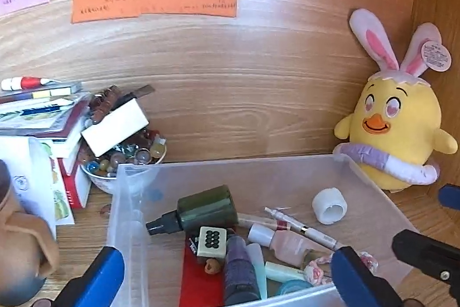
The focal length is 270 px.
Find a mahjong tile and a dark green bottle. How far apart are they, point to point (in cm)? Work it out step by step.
Mahjong tile: pixel (213, 241), depth: about 23.4 cm
Dark green bottle: pixel (206, 210), depth: about 25.2 cm
Difference across the image: about 2.7 cm
Depth difference = 25.2 - 23.4 = 1.8 cm
Distance = sqrt(difference across the image^2 + depth difference^2) = sqrt(2.7^2 + 1.8^2) = 3.2 cm
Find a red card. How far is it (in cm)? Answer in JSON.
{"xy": [202, 287], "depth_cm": 20.3}
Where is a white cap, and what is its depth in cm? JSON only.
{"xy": [330, 205], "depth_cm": 28.9}
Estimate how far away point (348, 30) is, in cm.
34.3
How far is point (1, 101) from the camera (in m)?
0.217
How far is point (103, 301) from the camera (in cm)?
8.6
